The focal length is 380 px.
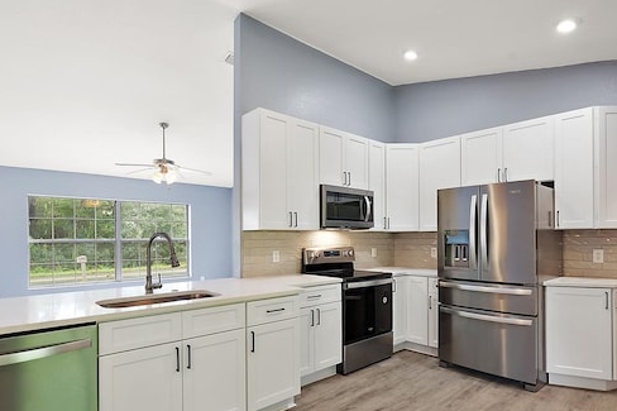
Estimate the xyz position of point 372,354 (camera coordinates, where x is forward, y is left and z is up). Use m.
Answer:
(3.65, -0.64, -1.49)

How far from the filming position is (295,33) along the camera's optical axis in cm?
376

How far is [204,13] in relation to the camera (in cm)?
335

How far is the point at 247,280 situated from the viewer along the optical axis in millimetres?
3296

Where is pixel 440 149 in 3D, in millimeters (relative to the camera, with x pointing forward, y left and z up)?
(4265, -1521, 630)

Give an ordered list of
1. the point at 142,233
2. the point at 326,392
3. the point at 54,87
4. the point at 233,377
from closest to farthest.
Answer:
the point at 233,377 → the point at 326,392 → the point at 54,87 → the point at 142,233

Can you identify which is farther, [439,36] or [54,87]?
[54,87]

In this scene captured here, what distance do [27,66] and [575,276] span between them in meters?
5.82

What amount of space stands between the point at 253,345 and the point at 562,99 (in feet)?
12.6

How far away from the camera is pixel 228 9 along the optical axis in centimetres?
333

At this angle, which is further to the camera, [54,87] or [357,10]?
[54,87]

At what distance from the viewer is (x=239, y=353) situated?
98.5 inches

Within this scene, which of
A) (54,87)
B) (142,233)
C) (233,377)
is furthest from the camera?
(142,233)

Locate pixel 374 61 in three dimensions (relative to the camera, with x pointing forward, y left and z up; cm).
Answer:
(427, -75, 160)

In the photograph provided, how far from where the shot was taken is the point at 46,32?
3.48m

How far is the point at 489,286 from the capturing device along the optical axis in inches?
130

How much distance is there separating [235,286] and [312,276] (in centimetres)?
88

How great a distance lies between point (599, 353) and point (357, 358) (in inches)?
81.9

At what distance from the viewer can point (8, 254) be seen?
270 inches

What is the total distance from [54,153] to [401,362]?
6.29 metres

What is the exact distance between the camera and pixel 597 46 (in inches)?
132

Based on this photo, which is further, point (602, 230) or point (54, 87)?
point (54, 87)

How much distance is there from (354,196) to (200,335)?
2163mm
